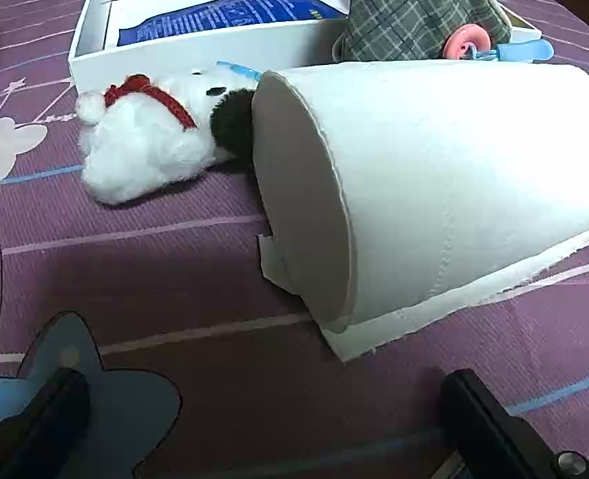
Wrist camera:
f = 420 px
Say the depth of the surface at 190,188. 6.2 in
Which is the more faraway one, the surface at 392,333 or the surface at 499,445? the surface at 392,333
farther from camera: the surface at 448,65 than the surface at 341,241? yep
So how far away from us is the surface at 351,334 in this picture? 4.6 in
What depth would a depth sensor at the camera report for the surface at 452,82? 4.0 in
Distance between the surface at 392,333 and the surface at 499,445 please 2.0 in
